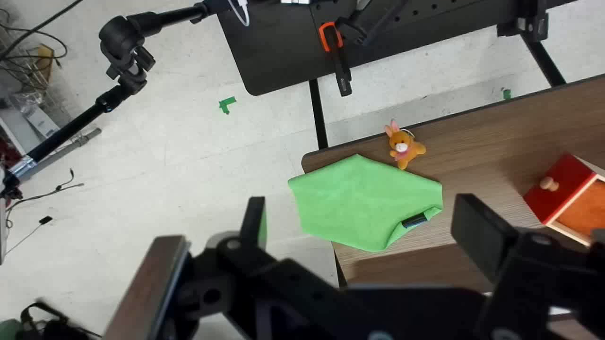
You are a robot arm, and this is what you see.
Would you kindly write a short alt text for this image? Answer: Overhead view from a gripper of a tabletop holding a cloth, a little toy and a drawer.
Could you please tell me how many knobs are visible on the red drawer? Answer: There is one knob on the red drawer.
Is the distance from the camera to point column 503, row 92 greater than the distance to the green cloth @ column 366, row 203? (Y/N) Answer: Y.
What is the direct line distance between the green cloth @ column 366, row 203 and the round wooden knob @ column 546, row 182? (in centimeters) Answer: I'd say 33cm.
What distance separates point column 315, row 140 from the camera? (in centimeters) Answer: About 150cm from the camera.
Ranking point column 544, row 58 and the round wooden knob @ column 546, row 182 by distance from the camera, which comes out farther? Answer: Point column 544, row 58.
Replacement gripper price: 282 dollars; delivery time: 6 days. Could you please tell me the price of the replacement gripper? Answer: 282 dollars
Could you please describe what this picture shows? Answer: A wrist or gripper camera looks down on a wooden tabletop with a green cloth, a small orange toy and a red drawer with a wooden knob, with a pale floor and black equipment around it.
